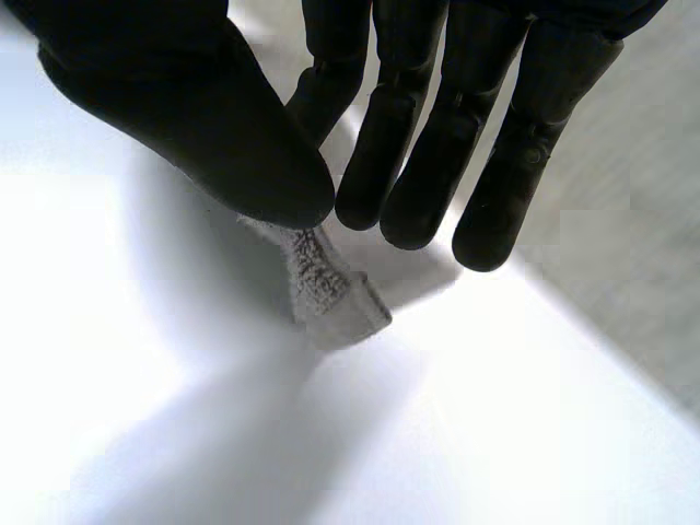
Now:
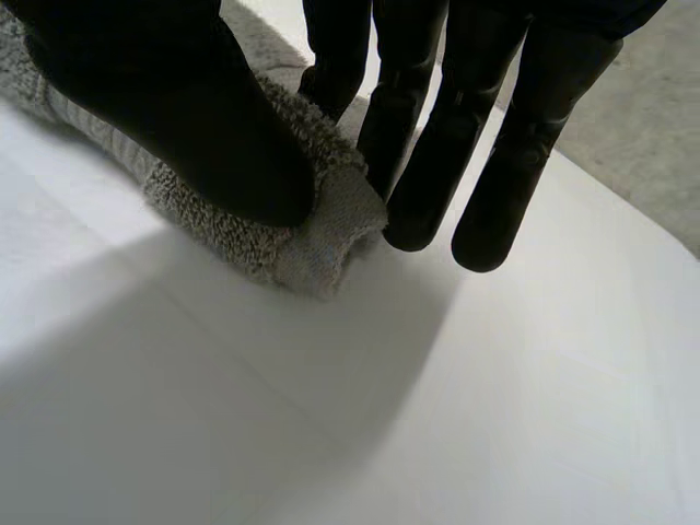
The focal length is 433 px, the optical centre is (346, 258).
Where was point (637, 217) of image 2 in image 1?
[680, 447]
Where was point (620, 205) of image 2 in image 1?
[663, 431]
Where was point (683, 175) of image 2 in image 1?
out of view
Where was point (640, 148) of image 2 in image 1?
[686, 377]
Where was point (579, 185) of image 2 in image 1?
[619, 410]
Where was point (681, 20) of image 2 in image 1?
out of view
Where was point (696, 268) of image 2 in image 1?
out of view
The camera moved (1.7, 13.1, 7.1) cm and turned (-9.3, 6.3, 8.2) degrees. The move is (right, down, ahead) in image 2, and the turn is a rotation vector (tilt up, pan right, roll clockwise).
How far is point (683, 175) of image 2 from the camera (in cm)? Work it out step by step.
Match in image 1: out of view, so can't triangulate
Estimated depth ≈ 50.1 cm
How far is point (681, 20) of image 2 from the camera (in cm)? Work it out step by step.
Match in image 1: out of view, so can't triangulate
Estimated depth ≈ 44.9 cm
